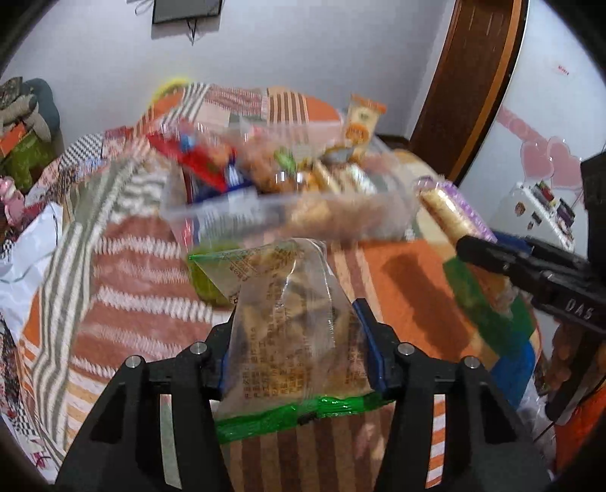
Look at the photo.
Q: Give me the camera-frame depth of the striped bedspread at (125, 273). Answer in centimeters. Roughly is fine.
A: about 19 cm
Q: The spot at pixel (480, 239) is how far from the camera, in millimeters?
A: about 119 mm
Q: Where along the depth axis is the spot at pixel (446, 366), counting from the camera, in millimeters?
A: about 66 mm
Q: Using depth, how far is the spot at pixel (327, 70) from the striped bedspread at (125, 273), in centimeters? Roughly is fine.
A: about 178 cm
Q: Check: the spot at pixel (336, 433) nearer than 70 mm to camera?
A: no
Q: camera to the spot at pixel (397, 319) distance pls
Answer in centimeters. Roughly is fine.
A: about 19 cm
